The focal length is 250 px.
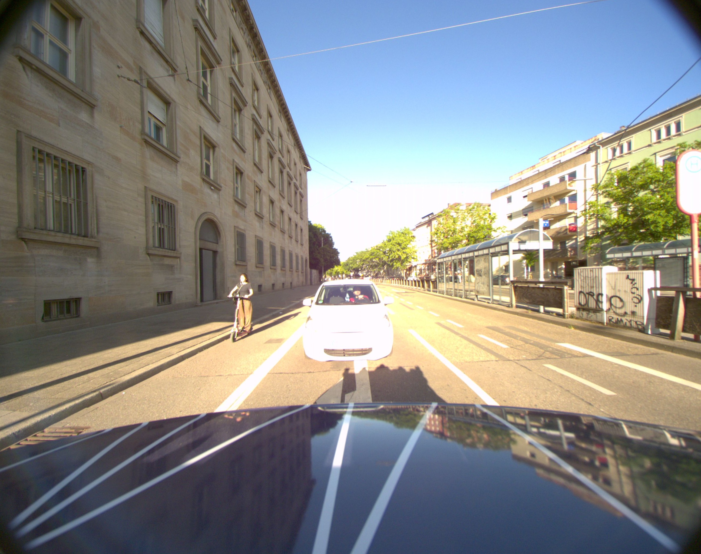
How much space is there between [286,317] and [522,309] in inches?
382

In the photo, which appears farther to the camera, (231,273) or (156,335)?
(231,273)

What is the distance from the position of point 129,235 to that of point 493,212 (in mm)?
48369

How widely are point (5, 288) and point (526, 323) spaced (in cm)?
1321

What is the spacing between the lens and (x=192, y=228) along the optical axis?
37.5ft

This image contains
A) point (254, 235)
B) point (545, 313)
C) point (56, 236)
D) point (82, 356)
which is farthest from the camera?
point (254, 235)

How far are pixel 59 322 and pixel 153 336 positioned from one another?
2236 millimetres

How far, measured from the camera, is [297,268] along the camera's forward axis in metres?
32.3

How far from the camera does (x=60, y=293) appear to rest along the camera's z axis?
6.25 meters

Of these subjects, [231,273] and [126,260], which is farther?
[231,273]

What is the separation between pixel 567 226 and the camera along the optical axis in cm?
2991

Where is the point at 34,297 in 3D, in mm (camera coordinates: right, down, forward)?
(-7424, 415, 5755)

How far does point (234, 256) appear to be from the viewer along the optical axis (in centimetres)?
1546

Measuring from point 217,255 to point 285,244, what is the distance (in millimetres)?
13086

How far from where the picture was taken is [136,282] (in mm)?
8479

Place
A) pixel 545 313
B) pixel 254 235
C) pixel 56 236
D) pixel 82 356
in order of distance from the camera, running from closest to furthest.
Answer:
pixel 82 356, pixel 56 236, pixel 545 313, pixel 254 235

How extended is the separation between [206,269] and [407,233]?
59.8 meters

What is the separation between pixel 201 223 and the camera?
39.7 feet

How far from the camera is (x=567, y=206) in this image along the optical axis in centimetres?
2988

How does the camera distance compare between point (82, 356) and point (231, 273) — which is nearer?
point (82, 356)

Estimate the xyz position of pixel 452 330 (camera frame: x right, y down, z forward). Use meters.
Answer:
(2.95, 1.49, 7.21)

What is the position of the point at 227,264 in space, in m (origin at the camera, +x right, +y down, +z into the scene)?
(-7.35, -0.91, 14.54)

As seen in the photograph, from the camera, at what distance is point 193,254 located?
11480 mm
